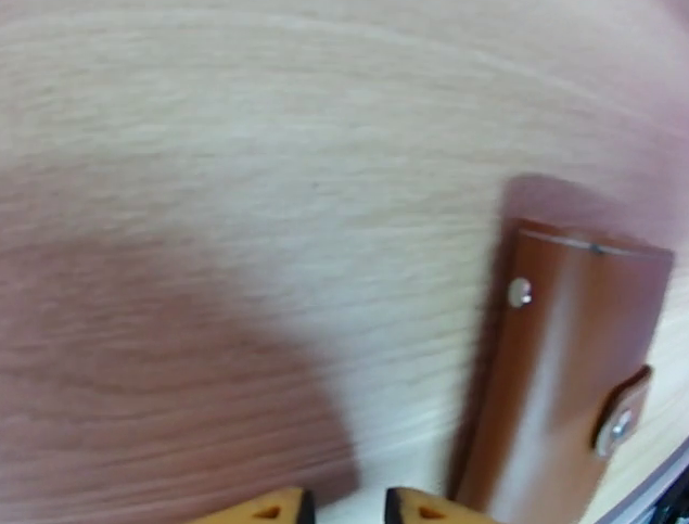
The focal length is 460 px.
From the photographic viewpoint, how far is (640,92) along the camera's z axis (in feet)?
0.384

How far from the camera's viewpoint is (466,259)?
0.095 meters

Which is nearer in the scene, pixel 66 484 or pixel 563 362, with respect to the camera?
pixel 66 484

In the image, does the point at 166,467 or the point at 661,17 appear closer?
the point at 166,467

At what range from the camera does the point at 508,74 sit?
0.091 metres

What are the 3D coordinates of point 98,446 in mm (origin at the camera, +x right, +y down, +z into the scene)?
(-44, 33, 68)

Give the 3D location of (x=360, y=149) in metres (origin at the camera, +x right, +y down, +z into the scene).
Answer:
(0.003, -0.020, 0.079)

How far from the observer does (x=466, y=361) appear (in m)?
0.101

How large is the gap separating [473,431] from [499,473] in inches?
0.58

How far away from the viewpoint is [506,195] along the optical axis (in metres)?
0.096

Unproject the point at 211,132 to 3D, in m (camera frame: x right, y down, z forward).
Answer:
(-0.021, -0.020, 0.067)

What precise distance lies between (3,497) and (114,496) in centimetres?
2.5

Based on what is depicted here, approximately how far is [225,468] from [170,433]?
1.4cm

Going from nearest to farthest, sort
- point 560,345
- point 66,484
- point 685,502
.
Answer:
point 66,484
point 560,345
point 685,502

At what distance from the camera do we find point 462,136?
8.8 cm

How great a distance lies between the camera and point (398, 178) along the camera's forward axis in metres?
0.084

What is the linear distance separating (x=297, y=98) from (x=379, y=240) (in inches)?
1.17

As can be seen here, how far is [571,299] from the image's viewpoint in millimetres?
87

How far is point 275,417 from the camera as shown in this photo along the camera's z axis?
0.082 m

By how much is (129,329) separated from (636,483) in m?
0.257

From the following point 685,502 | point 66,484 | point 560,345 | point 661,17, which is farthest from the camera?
point 685,502

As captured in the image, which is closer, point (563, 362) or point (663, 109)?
point (563, 362)
